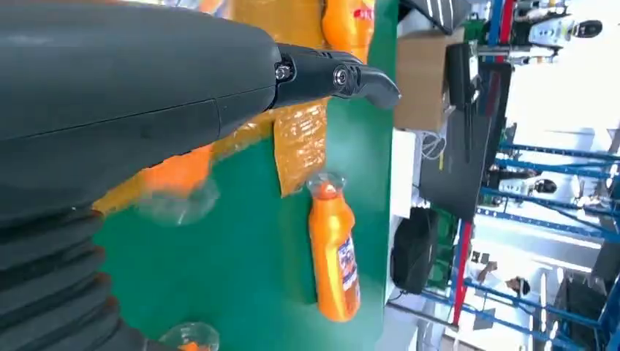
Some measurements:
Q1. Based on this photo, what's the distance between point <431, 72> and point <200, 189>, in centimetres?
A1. 58.0 cm

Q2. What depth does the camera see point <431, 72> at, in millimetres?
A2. 694 mm

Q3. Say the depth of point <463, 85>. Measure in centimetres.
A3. 67.4 cm

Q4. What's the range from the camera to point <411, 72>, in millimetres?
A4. 720 mm

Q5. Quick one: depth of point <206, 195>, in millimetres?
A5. 343 mm

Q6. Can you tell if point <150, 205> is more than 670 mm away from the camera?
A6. no

